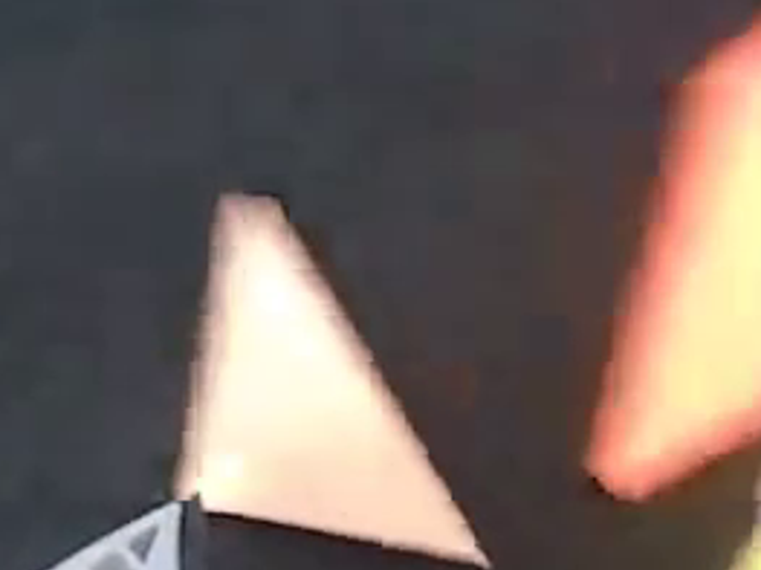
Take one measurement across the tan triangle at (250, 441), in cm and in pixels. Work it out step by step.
Real size: about 2.6 cm
Edges: (176, 485), (374, 370)
Size in the image = sqrt((374 - 176)^2 + (485 - 370)^2) = 229 px
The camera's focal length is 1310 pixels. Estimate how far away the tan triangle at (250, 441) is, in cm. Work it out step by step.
Depth = focal length * real size / size in the image = 1310 * 2.6 / 229 = 14.9 cm
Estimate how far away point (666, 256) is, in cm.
15.4
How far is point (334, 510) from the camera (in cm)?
15.3
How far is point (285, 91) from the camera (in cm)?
14.5
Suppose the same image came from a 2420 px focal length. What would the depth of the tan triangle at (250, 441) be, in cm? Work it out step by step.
Depth = focal length * real size / size in the image = 2420 * 2.6 / 229 = 27.5 cm
